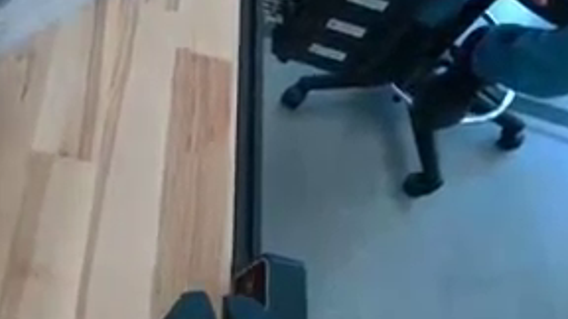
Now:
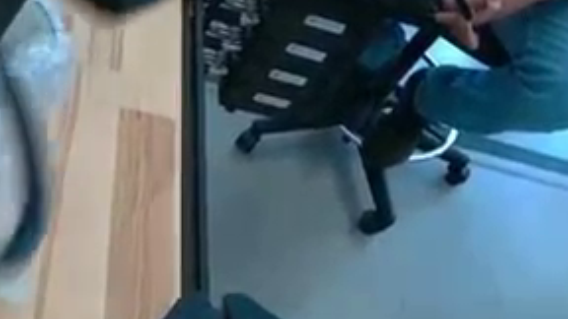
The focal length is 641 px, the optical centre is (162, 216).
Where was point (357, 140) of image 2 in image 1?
[408, 100]
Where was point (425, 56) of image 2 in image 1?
[485, 13]
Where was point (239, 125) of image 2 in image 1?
[290, 77]
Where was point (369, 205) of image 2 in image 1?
[416, 168]
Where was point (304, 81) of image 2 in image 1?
[363, 32]
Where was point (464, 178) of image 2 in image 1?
[518, 143]
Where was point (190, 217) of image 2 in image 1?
[244, 164]
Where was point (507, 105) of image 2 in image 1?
out of view
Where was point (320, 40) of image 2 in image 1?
out of view
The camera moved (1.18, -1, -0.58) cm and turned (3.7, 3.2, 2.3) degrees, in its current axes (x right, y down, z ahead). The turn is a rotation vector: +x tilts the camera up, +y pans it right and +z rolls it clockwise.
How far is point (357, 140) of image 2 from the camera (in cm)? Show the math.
Match in image 1: (408, 100)
Lens distortion: small
Without the rotation = (408, 100) rotated by (-3.7, -3.2, -2.3) degrees = (362, 135)
Parallax in x = 362 - 357 = 5 px, too small to triangulate
Estimated depth ≈ 155.7 cm
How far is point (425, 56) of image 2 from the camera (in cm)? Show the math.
Match in image 1: (485, 13)
Lens distortion: small
Without the rotation = (485, 13) rotated by (-3.7, -3.2, -2.3) degrees = (429, 51)
Parallax in y = 51 - 56 = -5 px, too small to triangulate
Estimated depth ≈ 143.9 cm
